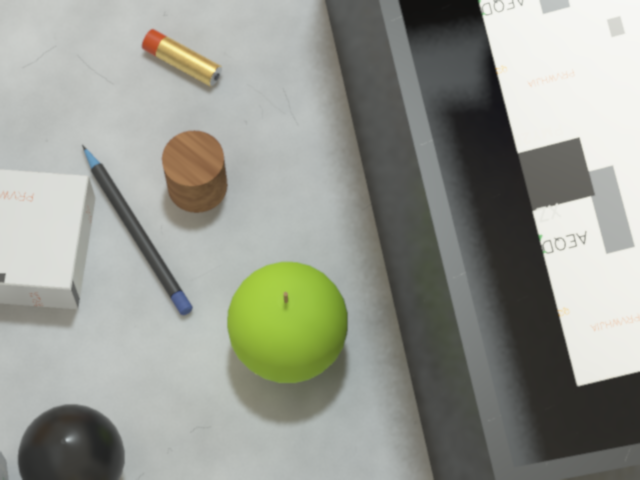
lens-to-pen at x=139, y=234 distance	97.3 cm.
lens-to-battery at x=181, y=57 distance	101.5 cm.
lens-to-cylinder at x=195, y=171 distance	95.8 cm.
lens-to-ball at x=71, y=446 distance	87.1 cm.
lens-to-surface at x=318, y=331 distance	89.7 cm.
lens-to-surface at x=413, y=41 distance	103.0 cm.
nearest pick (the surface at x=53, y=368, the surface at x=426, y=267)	The surface at x=426, y=267.
